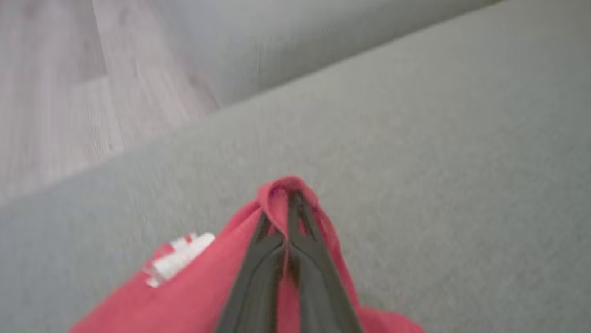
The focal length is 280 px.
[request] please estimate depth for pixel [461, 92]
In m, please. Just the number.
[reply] 0.251
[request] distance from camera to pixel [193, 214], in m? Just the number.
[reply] 0.191
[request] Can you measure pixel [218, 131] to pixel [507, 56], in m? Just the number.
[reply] 0.298
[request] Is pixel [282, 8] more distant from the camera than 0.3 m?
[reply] Yes
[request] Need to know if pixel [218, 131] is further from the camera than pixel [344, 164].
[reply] Yes
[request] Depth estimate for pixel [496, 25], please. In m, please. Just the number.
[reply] 0.325
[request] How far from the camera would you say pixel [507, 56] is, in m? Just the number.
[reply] 0.283
